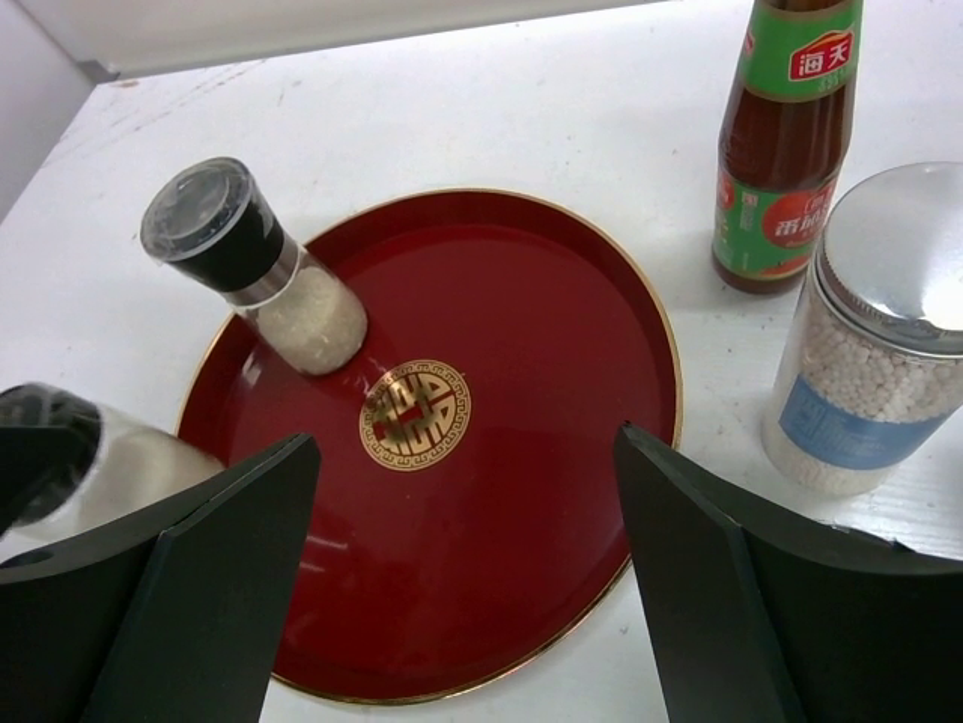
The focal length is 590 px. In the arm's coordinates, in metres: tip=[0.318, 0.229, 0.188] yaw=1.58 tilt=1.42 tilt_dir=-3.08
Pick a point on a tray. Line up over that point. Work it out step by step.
Tray: pixel (467, 538)
Spot straight below the gripper: (576, 574)
Offset right in the image ≈ -0.055 m
Offset up in the image ≈ 0.022 m
Image right, in the arm's axes = (cos(yaw), sin(yaw)) = (cos(1.58), sin(1.58)) = (-0.009, 1.000)
Image up, in the arm's axes = (-sin(yaw), cos(yaw)) = (-1.000, -0.009)
Move = offset right × image right + offset up × image up = -0.055 × (-0.009, 1.000) + 0.022 × (-1.000, -0.009) = (-0.022, -0.055) m
New position = tip + move = (0.318, 0.229) + (-0.022, -0.055) = (0.296, 0.174) m
Distance to move = √((-0.022)² + (-0.055)²) = 0.059 m
Already lined up (within 0.02 m)? 0.059 ≥ 0.02, so no
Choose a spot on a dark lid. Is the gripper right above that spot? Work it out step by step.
Dark lid: pixel (208, 225)
Spot straight below the gripper: (576, 574)
Offset right in the image ≈ -0.136 m
Offset up in the image ≈ 0.137 m
Image right, in the arm's axes = (cos(yaw), sin(yaw)) = (cos(1.58), sin(1.58)) = (-0.009, 1.000)
Image up, in the arm's axes = (-sin(yaw), cos(yaw)) = (-1.000, -0.009)
Move = offset right × image right + offset up × image up = -0.136 × (-0.009, 1.000) + 0.137 × (-1.000, -0.009) = (-0.136, -0.137) m
New position = tip + move = (0.318, 0.229) + (-0.136, -0.137) = (0.182, 0.092) m
Distance to move = √((-0.136)² + (-0.137)²) = 0.193 m
Lined up (within 0.02 m)? 0.193 ≥ 0.02, so no
